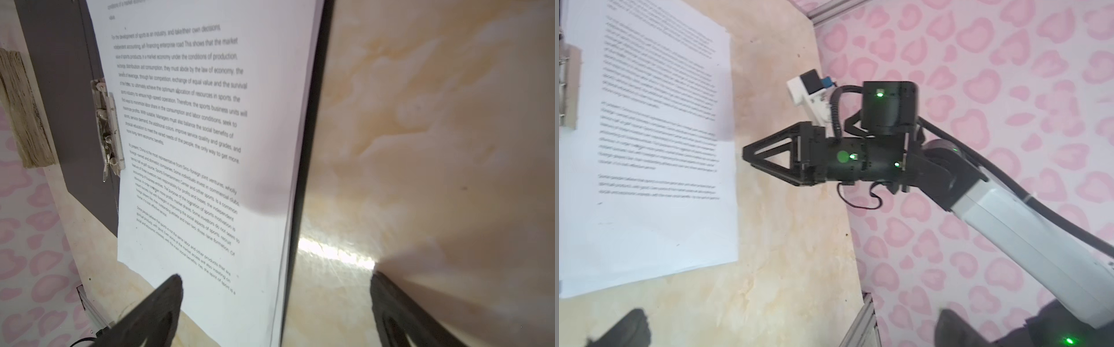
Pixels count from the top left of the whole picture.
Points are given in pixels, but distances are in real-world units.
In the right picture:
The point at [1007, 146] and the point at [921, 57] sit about 0.270 metres from each other.
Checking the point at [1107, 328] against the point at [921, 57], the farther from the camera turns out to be the point at [921, 57].
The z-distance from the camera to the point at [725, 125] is 0.400 metres.
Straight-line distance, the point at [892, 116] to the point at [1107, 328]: 0.281 metres.
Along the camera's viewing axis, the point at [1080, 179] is 0.699 metres out.
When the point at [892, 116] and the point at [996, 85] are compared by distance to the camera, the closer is the point at [892, 116].
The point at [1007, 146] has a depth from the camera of 0.734 metres.
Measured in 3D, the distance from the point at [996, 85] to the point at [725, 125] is 0.615 metres.
